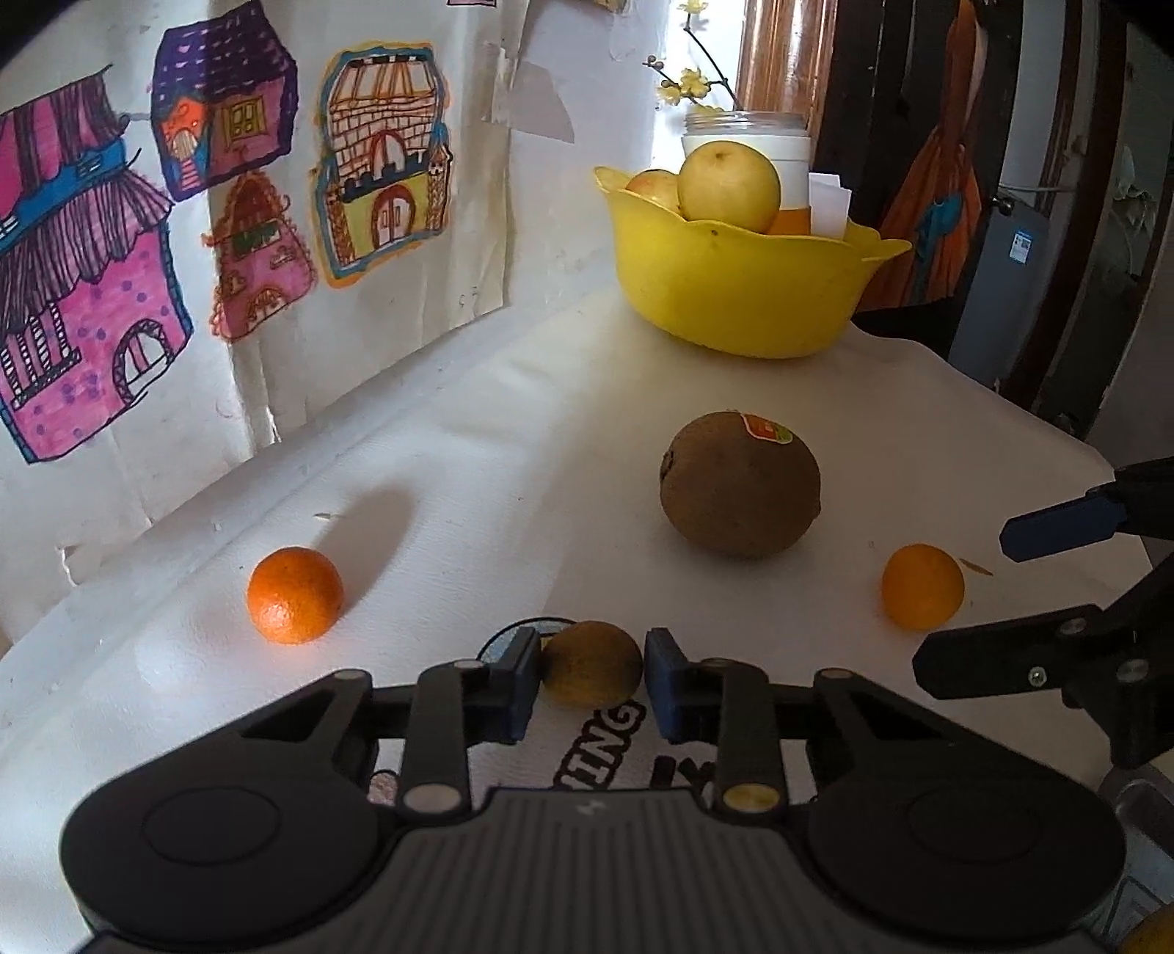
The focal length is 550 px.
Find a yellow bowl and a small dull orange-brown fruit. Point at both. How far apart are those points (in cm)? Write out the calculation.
Yellow bowl: pixel (734, 293), depth ≈ 28.6 cm
Small dull orange-brown fruit: pixel (591, 663), depth ≈ 14.6 cm
Gap in the image plane ≈ 18.4 cm
Depth gap = 28.6 - 14.6 = 14.0 cm
Distance = sqrt(gap in the image plane^2 + depth gap^2) = sqrt(18.4^2 + 14.0^2) = 23.1 cm
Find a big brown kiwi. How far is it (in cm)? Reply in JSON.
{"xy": [739, 483], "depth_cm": 18.5}
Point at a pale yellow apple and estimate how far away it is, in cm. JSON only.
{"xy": [728, 187], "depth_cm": 23.1}
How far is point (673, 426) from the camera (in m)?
0.27
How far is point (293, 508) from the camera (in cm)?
20.5
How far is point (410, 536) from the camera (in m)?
0.20
